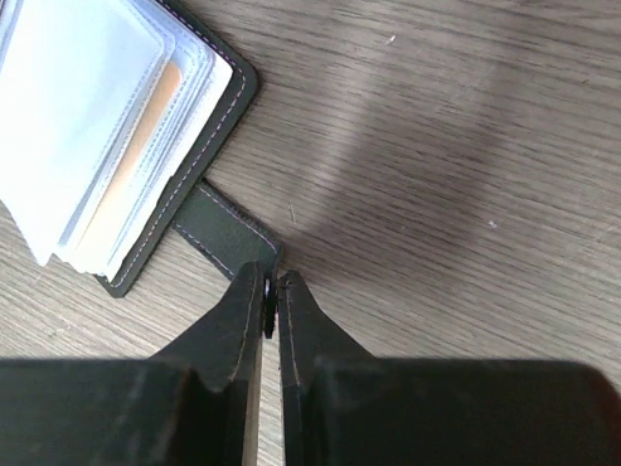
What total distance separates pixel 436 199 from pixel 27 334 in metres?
0.19

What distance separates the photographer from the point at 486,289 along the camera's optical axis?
13.3 cm

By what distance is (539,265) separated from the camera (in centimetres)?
12.7

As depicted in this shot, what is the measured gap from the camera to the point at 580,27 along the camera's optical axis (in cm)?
10.8

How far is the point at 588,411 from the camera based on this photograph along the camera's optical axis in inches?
1.33

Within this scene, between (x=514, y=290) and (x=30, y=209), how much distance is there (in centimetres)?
16.3

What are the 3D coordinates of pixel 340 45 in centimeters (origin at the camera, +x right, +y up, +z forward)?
(0.8, 4.8, 12.7)

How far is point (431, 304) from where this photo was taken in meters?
0.14

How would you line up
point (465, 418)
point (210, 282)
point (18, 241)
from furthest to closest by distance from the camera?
point (18, 241) → point (210, 282) → point (465, 418)

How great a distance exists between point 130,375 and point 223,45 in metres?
0.12

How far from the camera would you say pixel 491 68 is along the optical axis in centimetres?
11.6

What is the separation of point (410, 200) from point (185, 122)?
6.7cm

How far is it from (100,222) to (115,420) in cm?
14.5

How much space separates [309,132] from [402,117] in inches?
1.03

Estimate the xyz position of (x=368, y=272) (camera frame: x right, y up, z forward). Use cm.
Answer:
(1.7, -1.1, 14.4)

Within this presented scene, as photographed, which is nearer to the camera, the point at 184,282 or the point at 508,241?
the point at 508,241

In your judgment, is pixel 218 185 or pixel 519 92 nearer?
pixel 519 92

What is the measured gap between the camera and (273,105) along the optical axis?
5.46 inches

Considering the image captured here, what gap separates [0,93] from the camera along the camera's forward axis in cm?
16.4

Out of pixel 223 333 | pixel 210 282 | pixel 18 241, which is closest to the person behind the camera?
pixel 223 333

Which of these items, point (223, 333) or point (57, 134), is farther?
point (57, 134)

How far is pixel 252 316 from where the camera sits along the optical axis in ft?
0.34

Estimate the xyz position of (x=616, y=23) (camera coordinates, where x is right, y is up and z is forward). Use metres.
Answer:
(0.064, 0.044, 0.105)
